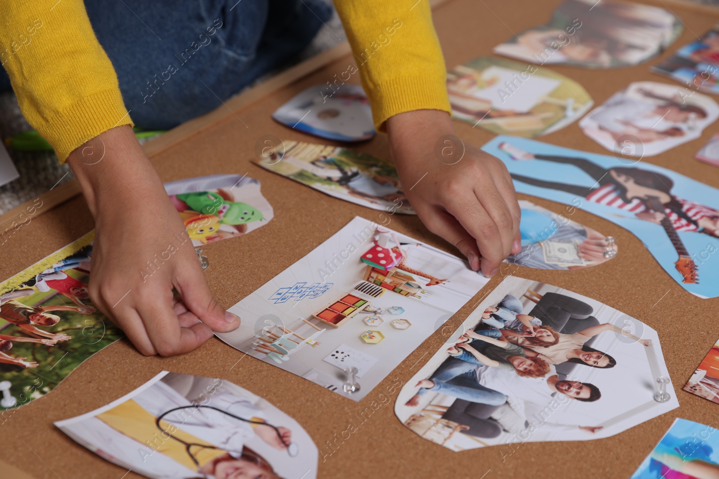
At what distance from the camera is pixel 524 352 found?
0.54 meters

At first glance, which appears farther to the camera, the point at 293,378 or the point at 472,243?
the point at 472,243

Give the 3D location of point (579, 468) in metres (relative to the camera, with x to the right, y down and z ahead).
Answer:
(0.16, 0.17, 0.46)

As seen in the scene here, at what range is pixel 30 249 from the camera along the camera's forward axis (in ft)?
2.16

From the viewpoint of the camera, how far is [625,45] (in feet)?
3.47

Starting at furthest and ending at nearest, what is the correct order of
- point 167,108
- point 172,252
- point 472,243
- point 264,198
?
point 167,108 > point 264,198 > point 472,243 > point 172,252

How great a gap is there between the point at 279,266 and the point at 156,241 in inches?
6.3

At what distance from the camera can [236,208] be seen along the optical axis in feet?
2.37

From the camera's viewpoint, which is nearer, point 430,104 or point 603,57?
point 430,104

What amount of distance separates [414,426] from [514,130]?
517 mm

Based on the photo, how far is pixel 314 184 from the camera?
756 millimetres

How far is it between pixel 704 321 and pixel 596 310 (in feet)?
0.34

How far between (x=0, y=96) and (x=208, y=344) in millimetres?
731

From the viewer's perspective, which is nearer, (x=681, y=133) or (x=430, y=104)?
(x=430, y=104)

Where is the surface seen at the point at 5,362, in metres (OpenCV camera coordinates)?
(-0.31, 0.11, 0.53)

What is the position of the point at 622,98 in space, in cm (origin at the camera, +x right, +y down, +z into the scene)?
(40, -22, 93)

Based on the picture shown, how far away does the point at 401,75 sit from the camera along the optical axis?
2.23ft

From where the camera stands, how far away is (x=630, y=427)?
0.48 metres

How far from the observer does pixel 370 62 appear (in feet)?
2.29

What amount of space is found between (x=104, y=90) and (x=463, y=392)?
42 cm

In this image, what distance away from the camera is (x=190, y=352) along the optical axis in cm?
54

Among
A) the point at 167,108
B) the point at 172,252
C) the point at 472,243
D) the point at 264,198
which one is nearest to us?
the point at 172,252

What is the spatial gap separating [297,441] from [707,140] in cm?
71
